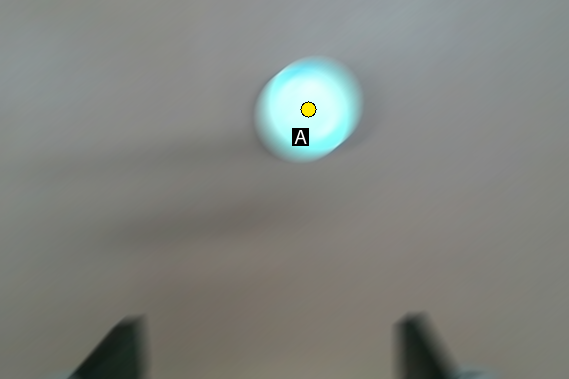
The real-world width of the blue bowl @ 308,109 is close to 0.125 m.
